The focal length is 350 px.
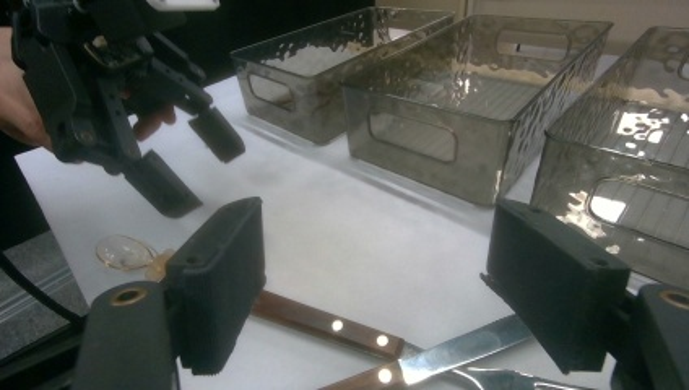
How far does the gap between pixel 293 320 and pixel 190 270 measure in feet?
0.509

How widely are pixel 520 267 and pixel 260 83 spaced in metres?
0.369

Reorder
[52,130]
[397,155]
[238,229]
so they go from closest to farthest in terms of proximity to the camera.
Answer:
[238,229], [52,130], [397,155]

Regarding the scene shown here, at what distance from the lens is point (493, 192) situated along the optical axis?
0.264 meters

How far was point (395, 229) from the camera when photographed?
0.884 feet

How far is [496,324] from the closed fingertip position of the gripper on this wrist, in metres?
0.125

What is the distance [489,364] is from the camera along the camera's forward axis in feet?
0.602

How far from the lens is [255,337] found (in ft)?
0.692

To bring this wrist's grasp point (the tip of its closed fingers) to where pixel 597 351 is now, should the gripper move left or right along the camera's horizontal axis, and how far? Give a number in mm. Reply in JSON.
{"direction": "right", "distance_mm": 44}

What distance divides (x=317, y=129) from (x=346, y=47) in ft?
0.796

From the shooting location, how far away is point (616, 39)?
91.3 cm

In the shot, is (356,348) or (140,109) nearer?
(356,348)

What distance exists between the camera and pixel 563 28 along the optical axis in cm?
39.2

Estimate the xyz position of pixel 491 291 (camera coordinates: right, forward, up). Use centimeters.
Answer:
(9.1, 21.8, -6.0)

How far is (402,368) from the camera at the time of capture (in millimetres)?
178

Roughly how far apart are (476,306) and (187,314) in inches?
7.37

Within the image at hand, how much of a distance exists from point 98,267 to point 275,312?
0.163 metres

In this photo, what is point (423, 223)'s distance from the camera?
0.272 m

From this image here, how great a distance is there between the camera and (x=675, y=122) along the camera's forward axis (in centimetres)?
33.9

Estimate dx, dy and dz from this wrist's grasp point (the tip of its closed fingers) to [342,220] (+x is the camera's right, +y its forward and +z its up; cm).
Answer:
(-1.0, 17.2, -1.4)

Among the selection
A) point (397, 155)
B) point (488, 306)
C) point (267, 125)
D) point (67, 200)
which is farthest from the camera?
point (267, 125)

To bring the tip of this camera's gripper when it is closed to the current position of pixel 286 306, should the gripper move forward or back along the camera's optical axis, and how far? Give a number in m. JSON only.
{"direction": "forward", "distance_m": 0.101}

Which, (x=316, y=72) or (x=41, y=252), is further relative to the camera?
(x=41, y=252)

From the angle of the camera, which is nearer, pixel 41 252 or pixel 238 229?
pixel 238 229

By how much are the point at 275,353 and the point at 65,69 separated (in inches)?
7.26

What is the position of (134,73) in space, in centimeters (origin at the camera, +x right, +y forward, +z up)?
(-13.0, 21.7, 7.5)

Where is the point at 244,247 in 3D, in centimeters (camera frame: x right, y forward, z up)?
(-2.3, 8.1, -1.2)
